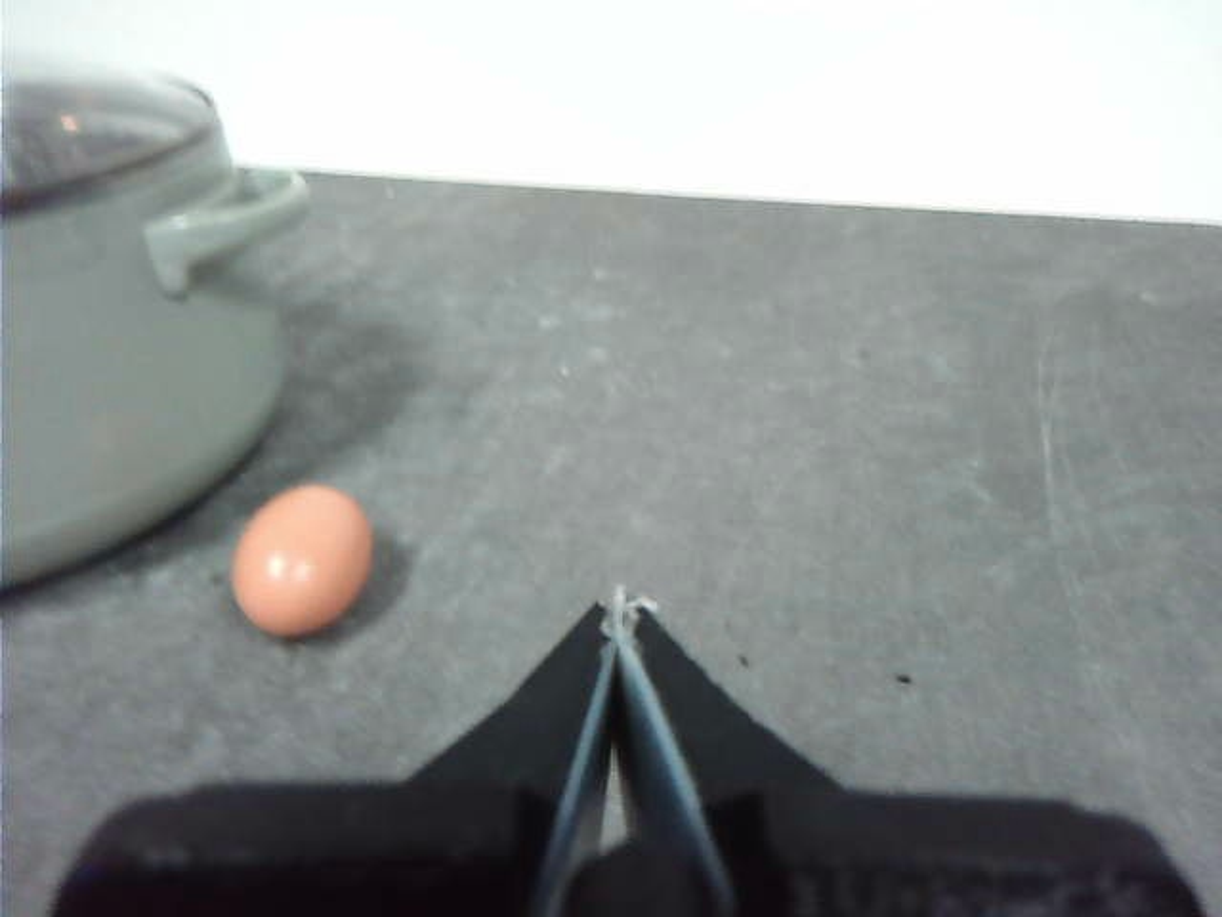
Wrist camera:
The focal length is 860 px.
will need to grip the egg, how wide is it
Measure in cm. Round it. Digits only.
5
